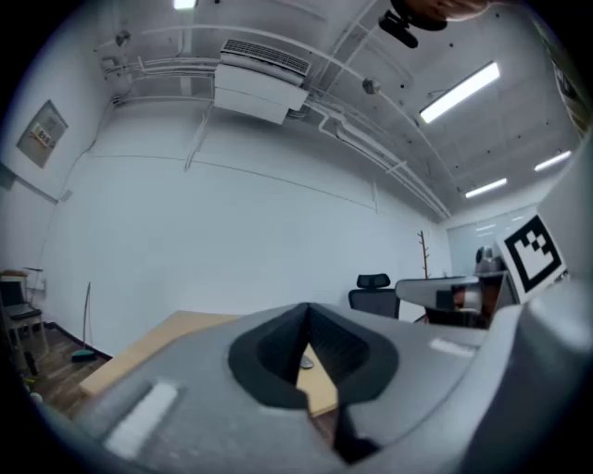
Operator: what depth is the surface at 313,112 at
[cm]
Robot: about 168.4 centimeters
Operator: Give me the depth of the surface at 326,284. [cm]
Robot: about 143.7 centimeters
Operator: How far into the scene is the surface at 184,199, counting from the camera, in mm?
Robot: about 1038 millimeters
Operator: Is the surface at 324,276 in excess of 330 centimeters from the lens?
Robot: no
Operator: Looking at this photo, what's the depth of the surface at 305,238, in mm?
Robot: about 1458 millimeters
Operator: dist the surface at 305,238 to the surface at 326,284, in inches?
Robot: about 21.6 inches
